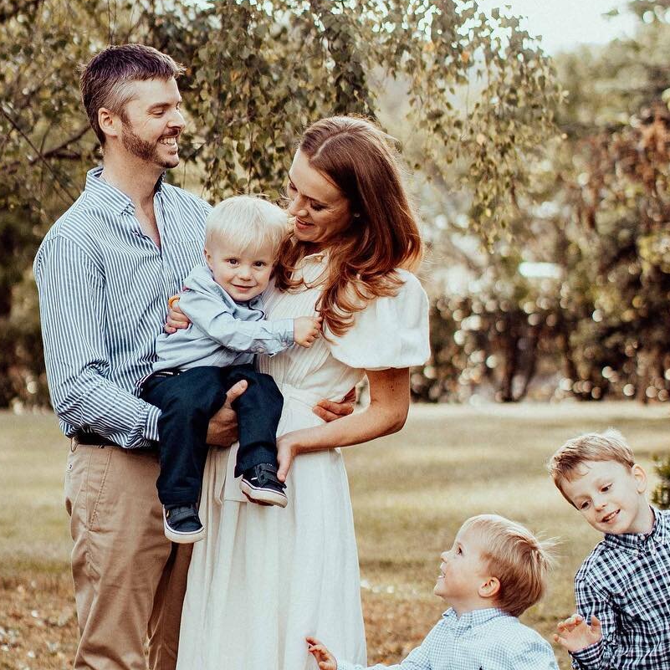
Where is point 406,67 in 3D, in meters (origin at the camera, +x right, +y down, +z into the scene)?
(0.35, -1.32, 6.81)

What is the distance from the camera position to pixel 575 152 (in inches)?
758

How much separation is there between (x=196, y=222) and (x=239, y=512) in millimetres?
879

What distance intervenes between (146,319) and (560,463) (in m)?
1.14

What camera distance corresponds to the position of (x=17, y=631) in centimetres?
728

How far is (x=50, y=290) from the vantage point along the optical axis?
136 inches

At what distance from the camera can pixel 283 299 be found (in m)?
3.52

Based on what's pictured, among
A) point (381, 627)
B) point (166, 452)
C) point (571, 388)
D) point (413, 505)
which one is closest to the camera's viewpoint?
point (166, 452)

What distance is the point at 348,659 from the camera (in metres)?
3.37

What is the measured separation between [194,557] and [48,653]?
3745mm

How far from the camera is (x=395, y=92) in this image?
35353 mm

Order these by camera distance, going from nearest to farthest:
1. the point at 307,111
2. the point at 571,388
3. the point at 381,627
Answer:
the point at 307,111 < the point at 381,627 < the point at 571,388

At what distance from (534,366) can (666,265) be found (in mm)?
9917

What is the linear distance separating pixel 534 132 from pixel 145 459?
3.89 m

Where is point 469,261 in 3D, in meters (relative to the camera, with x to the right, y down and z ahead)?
(3.45, -1.89, 35.46)

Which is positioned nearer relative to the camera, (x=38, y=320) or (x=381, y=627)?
(x=381, y=627)

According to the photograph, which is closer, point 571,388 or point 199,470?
point 199,470

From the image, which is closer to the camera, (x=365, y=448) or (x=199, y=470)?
(x=199, y=470)

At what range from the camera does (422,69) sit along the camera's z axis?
674cm

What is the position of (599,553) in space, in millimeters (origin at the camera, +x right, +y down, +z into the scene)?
(691, 574, 3611)

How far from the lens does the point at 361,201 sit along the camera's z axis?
3.47 m

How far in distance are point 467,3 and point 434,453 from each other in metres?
10.5

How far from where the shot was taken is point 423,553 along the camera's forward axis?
33.8 feet
